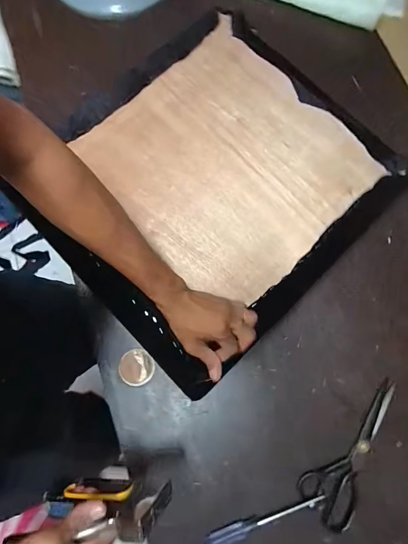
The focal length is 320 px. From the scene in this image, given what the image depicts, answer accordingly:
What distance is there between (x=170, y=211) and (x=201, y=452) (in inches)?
16.06

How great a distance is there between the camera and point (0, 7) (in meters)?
0.715

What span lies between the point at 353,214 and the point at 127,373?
0.489 meters

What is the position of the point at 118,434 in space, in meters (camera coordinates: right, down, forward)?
(-0.140, 0.270, 0.538)

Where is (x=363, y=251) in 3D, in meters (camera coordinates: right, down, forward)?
(0.298, -0.039, 0.584)

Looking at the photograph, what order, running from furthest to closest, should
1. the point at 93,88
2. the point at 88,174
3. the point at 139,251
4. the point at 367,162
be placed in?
1. the point at 93,88
2. the point at 367,162
3. the point at 139,251
4. the point at 88,174

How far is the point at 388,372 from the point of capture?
556 millimetres

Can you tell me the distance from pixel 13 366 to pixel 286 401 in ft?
1.722

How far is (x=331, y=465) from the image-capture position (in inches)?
20.17

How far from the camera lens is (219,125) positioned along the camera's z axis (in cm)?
59.4

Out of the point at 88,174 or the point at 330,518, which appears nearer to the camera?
the point at 88,174

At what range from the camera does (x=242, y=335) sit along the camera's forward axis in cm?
46.7

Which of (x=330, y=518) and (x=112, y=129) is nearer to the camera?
(x=330, y=518)

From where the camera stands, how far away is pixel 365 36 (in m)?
0.689

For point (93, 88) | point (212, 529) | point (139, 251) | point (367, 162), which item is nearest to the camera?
point (139, 251)

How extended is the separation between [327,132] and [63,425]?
72.9 centimetres

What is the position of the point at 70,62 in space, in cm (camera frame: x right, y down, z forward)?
(-28.0, -44.3, 68.4)

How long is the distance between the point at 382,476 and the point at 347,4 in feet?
3.329

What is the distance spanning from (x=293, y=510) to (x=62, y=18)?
104.3 cm

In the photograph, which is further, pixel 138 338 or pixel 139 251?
pixel 138 338

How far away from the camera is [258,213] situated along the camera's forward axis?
55.4 centimetres

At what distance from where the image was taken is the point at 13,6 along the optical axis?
0.698 meters

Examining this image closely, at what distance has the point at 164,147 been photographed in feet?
1.910
